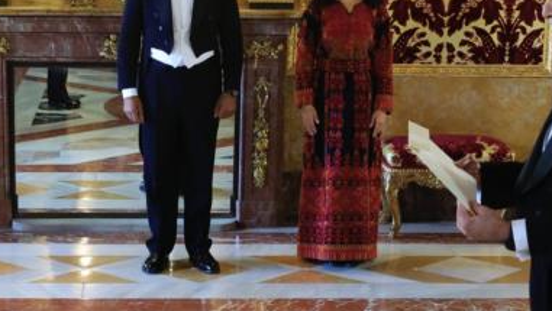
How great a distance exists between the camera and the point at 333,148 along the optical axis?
17.3 ft

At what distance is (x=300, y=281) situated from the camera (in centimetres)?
510

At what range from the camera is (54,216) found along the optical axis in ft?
20.4

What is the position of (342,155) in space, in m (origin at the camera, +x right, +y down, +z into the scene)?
(0.31, 0.00, 5.28)

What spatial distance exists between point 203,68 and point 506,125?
2.17 m

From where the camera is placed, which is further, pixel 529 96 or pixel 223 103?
pixel 529 96

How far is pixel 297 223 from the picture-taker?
6.06 m

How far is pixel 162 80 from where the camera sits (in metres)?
5.07

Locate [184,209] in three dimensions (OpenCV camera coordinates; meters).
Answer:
(-0.42, 0.25, 5.25)

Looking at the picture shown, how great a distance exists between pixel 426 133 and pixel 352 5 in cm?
283

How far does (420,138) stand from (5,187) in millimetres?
4030

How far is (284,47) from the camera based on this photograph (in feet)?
19.8

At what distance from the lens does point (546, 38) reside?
6462 mm

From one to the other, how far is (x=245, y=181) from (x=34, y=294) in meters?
1.65

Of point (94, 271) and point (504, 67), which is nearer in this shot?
point (94, 271)

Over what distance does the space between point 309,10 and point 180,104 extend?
0.74 meters

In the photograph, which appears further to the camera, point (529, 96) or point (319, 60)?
point (529, 96)

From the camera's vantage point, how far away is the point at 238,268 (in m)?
5.30

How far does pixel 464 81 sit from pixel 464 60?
0.12 meters

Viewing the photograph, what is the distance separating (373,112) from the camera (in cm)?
533

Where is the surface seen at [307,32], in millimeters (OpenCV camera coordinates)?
(144, -560, 5202)
